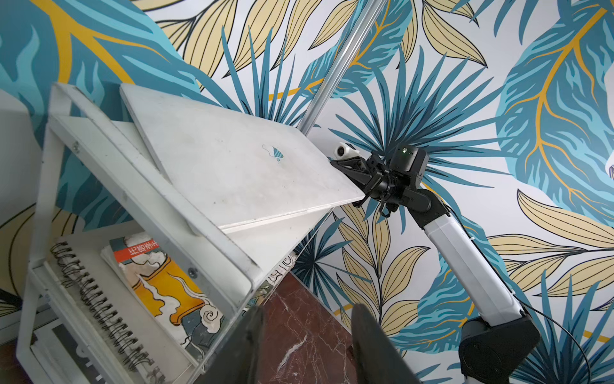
The z-distance from the camera to the laptop near (232, 166) is 218 mm.
The z-distance from the camera to the shelf rack near (133, 190) is 154 mm.
The z-distance from the camera to the spot at (287, 338) is 532 mm.
The z-distance from the camera to the spot at (127, 196) is 149 mm.
The z-distance from the camera to the spot at (80, 144) is 159 mm.
The z-distance from the camera to the spot at (290, 348) is 517 mm.
